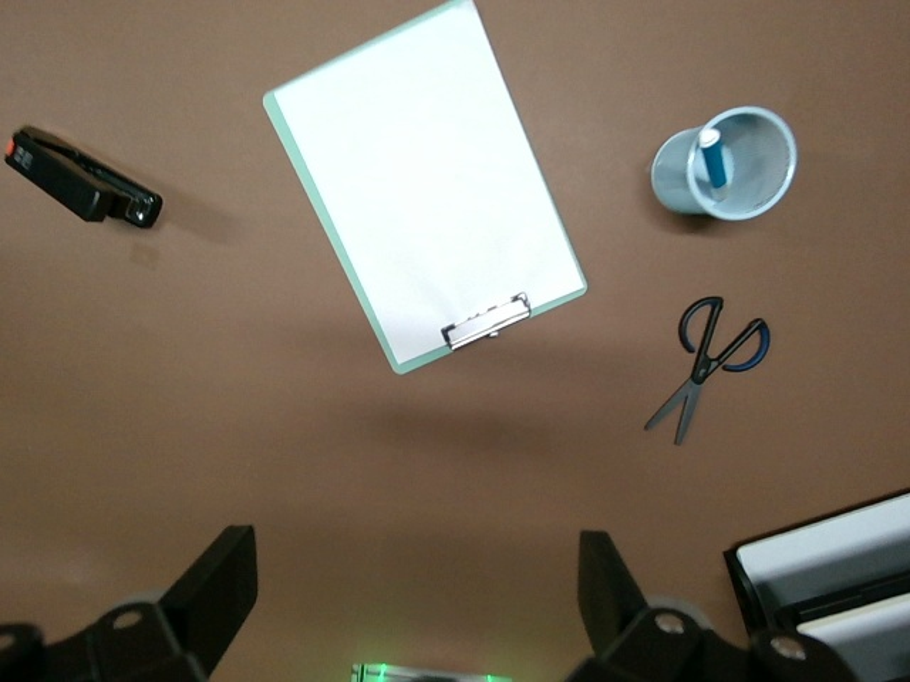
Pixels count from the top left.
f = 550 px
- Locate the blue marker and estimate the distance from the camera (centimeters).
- (713, 157), 47.1cm
